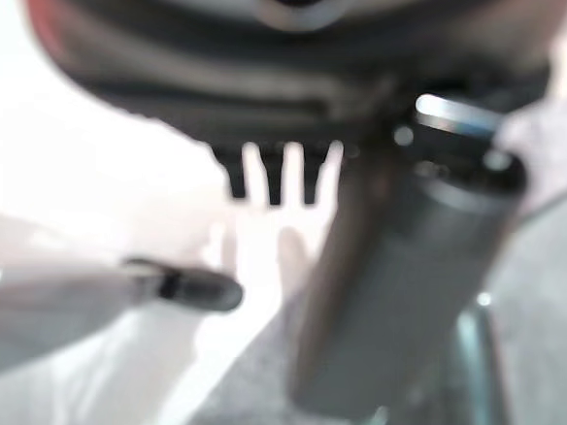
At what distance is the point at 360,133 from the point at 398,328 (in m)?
0.044

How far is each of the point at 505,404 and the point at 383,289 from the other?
89 millimetres

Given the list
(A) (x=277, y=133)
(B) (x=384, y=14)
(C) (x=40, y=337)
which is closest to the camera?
(B) (x=384, y=14)

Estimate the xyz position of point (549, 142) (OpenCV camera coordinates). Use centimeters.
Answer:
(52.3, -13.8, 56.2)

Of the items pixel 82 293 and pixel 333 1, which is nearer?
pixel 333 1

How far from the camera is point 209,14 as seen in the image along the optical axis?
0.139 feet

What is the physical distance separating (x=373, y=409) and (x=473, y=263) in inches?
2.28

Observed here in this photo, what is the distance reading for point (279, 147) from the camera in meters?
0.172

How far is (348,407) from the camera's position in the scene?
8.4 centimetres

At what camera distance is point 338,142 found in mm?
69

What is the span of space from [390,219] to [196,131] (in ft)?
0.153

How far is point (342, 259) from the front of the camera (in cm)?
6.4

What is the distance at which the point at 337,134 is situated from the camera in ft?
0.212

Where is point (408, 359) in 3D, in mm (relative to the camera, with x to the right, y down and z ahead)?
(30, 36, 68)

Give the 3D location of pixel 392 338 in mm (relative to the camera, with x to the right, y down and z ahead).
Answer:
(25, 29, 65)

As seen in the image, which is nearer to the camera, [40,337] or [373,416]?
[373,416]

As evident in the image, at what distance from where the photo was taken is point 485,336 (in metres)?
0.117

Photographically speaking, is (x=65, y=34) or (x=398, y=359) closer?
(x=65, y=34)

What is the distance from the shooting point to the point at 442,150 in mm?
54

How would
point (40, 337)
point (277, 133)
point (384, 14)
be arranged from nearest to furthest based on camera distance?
point (384, 14)
point (277, 133)
point (40, 337)

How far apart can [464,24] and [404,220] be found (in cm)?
3.0

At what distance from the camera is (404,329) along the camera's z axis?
0.063 m
